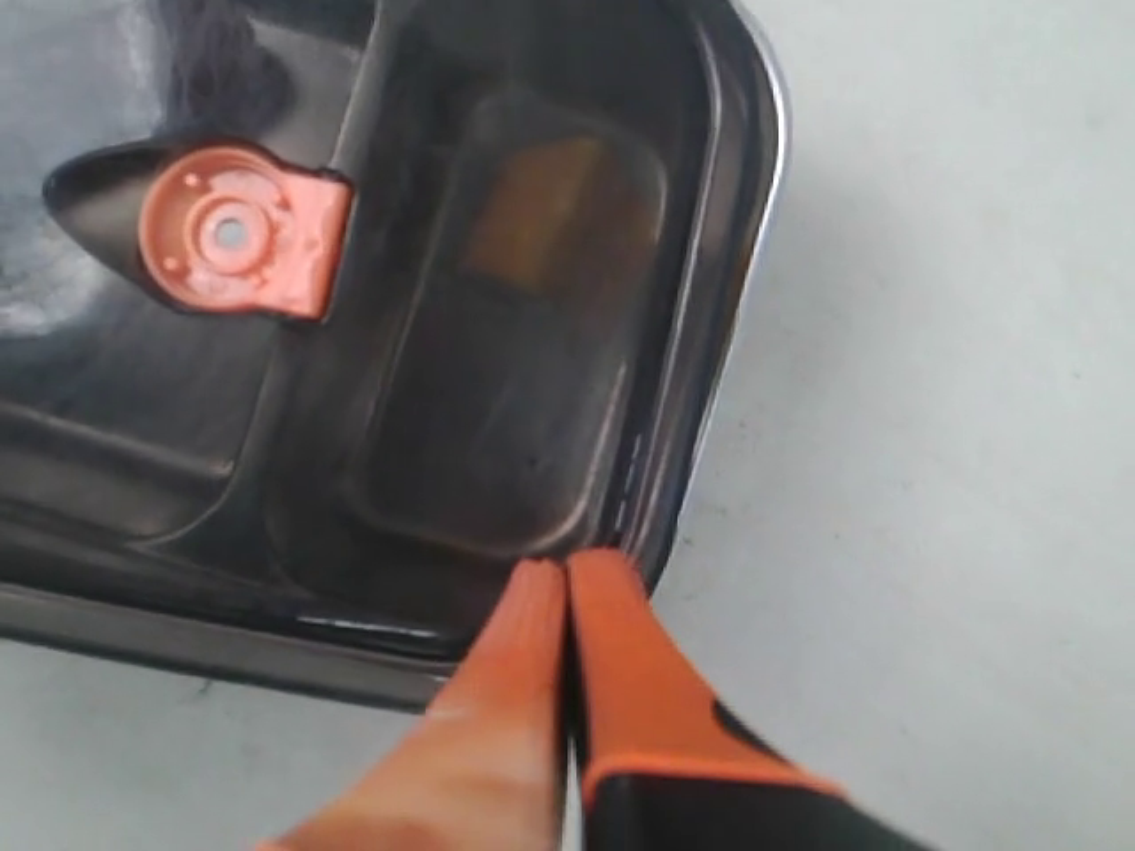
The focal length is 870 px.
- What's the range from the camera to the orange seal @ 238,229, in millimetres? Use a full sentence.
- The range from the camera to the orange seal @ 238,229 is 167mm.
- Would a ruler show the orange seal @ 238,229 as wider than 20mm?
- Yep
